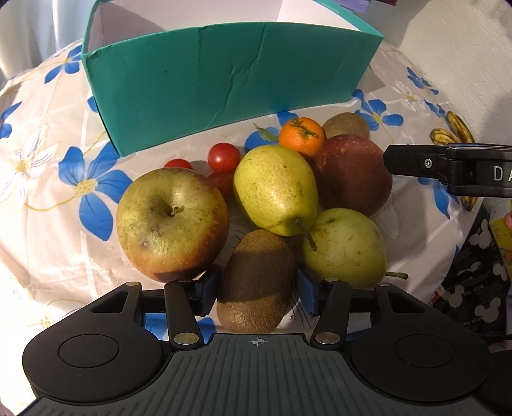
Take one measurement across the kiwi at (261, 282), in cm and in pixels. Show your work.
True span ≈ 4.0 cm
Opposite edges: (221, 276), (292, 288)
Span in pixels = √((292 − 221)² + (288 − 276)²) = 72 px
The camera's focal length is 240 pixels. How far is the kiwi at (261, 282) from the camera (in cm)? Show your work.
Distance from the camera = focal length × true span ÷ span in pixels = 240 × 4.0 ÷ 72 = 13.3 cm
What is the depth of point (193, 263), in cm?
12.0
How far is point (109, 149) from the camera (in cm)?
18.9
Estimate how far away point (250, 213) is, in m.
0.15
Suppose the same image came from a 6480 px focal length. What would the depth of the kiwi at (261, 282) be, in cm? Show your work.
Distance from the camera = focal length × true span ÷ span in pixels = 6480 × 4.0 ÷ 72 = 360.0 cm
